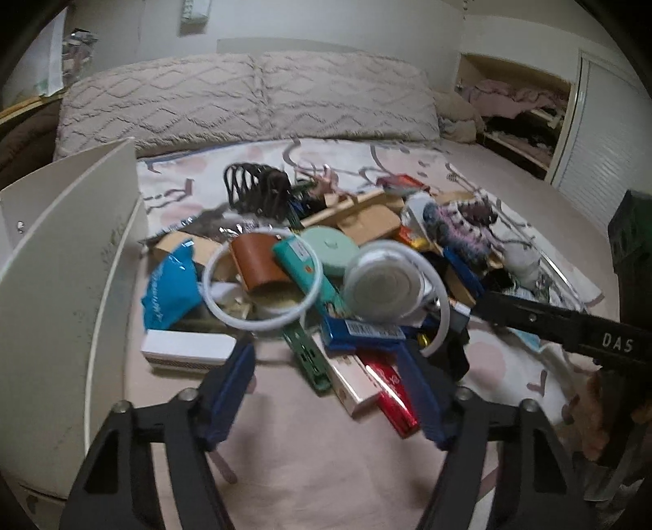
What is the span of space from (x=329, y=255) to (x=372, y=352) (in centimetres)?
7.4

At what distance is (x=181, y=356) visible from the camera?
126 millimetres

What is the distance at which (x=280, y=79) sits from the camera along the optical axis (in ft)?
1.892

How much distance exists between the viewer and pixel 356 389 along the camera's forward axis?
129 millimetres

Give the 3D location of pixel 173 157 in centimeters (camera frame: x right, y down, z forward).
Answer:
(-28.2, -22.9, 37.0)

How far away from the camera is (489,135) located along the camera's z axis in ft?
3.362

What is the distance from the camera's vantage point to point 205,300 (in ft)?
0.482

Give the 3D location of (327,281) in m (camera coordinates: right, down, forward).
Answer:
(0.003, 0.001, 0.169)

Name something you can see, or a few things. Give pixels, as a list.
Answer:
- white ring (261, 281)

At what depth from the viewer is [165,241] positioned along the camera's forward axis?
0.593 ft

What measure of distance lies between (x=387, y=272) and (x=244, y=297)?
3.56 inches

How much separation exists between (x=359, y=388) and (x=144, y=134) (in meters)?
0.687

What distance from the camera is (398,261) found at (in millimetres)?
143

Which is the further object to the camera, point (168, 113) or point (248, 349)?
point (168, 113)

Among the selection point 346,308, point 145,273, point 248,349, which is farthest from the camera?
point 145,273

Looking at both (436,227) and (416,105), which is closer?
(436,227)

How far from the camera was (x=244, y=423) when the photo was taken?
0.392 feet

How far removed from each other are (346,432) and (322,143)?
1.513 feet
